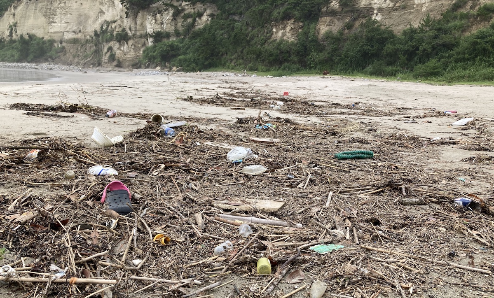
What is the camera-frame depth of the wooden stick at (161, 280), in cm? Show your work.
Edges: (130, 278), (201, 282)
Actual size across the view ≈ 37.1 cm
Size in pixels = √((201 - 130)² + (282 - 278)²) = 71 px
Focal length ≈ 320 px
Depth = focal length × actual size / size in pixels = 320 × 37.1 / 71 = 167.2 cm
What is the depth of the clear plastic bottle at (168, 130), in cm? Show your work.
Edges: (160, 127), (175, 135)
Actual size across the view ≈ 26.0 cm
Size in pixels = √((175 - 160)² + (135 - 127)²) = 17 px
Depth = focal length × actual size / size in pixels = 320 × 26.0 / 17 = 489.4 cm
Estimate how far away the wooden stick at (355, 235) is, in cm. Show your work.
Edges: (353, 226), (357, 244)
Actual size across the view ≈ 12.3 cm
Size in pixels = √((357 - 353)² + (244 - 226)²) = 18 px
Depth = focal length × actual size / size in pixels = 320 × 12.3 / 18 = 218.7 cm
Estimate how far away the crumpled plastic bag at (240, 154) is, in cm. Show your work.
Edges: (226, 157), (251, 150)
Actual size across the view ≈ 31.1 cm
Size in pixels = √((251 - 226)² + (157 - 150)²) = 26 px
Depth = focal length × actual size / size in pixels = 320 × 31.1 / 26 = 382.8 cm
